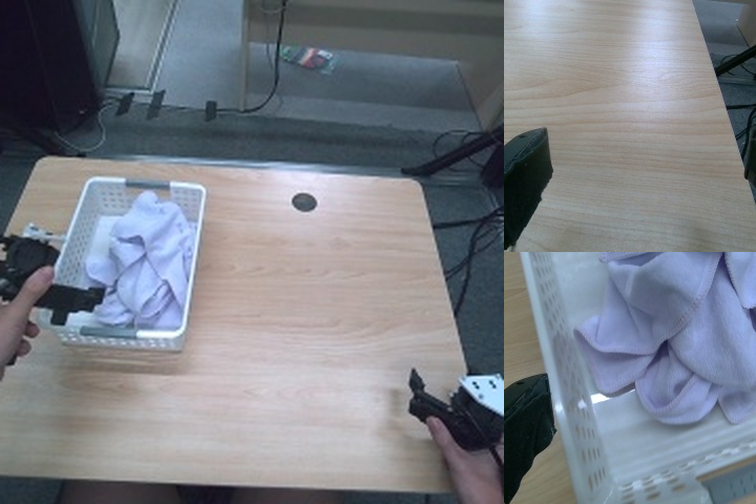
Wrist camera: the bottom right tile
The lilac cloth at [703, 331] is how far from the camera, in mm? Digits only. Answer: 166
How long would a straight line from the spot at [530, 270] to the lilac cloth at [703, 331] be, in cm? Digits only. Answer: 12.7
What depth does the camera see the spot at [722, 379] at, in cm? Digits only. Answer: 16.7
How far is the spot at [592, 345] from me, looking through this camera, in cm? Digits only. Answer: 19.6
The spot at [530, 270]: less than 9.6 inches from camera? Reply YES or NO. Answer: YES.
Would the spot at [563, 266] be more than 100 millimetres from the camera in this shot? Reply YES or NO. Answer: YES.
